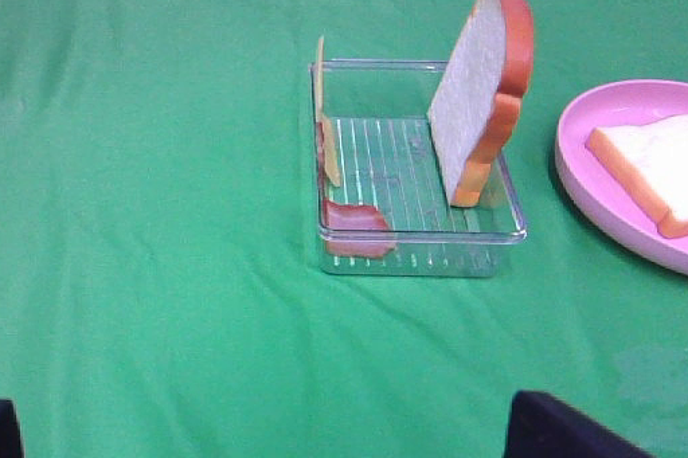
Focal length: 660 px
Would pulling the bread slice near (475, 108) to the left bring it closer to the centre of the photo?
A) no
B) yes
B) yes

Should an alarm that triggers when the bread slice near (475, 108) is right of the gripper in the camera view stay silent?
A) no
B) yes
A) no

